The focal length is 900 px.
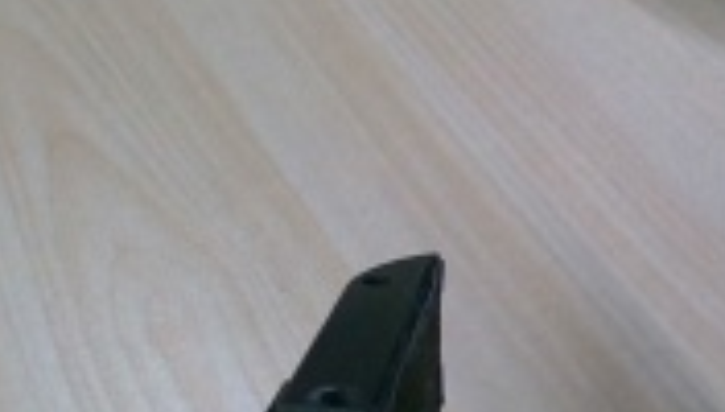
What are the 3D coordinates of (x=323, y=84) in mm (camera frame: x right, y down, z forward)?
(-7, -26, 199)

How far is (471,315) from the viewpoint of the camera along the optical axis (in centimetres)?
16.3

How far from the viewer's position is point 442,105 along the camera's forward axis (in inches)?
7.32

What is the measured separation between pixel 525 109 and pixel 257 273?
6.2 centimetres

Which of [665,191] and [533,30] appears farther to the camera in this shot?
[533,30]

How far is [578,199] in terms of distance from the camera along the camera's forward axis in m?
0.17

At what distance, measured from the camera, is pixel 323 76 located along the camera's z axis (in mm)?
200

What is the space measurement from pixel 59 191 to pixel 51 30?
0.05m

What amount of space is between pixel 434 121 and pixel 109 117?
0.08m

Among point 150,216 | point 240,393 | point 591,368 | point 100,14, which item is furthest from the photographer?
point 100,14

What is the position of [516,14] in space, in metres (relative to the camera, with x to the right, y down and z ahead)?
(0.033, -0.041, 0.190)

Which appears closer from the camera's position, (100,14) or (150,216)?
(150,216)

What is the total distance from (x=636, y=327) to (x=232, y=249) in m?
0.08

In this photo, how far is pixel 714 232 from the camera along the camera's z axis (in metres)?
0.15

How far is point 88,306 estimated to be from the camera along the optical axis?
0.637ft

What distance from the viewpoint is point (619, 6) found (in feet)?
0.60

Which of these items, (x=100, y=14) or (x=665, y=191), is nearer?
(x=665, y=191)

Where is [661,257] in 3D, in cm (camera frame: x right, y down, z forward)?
(5.4, 0.9, 15.5)

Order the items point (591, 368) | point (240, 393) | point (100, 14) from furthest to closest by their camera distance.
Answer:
point (100, 14) → point (240, 393) → point (591, 368)

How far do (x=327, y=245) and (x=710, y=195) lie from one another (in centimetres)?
7.5

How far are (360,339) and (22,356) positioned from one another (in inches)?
5.14

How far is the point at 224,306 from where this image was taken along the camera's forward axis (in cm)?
18.3

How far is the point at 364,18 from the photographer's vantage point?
203mm
